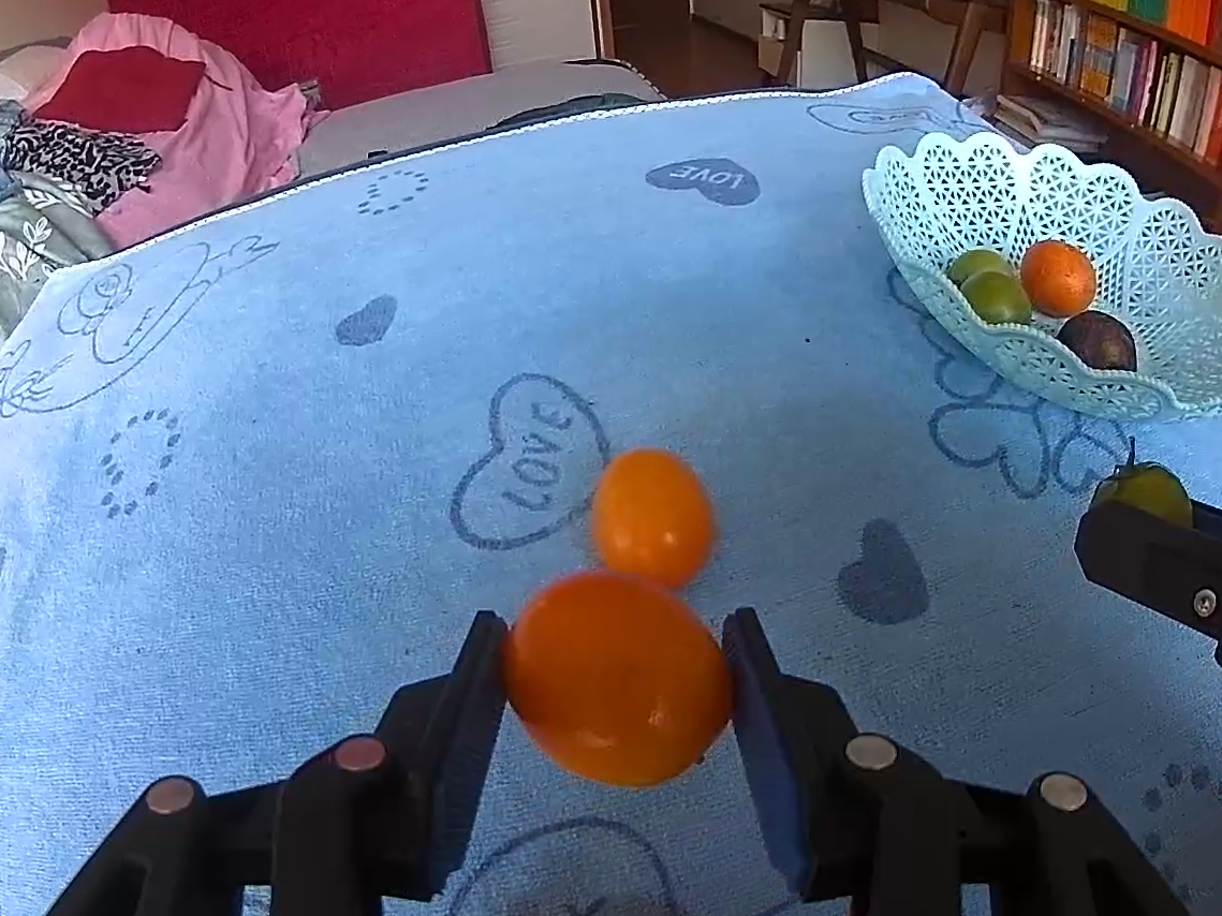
The orange fruit near <613, 671> width? Reply in plain English.
I'd put it at 3.5 cm.
Quick one: depth of the cloth near <237, 488>? Reply in plain English.
Estimated at 23.2 cm.
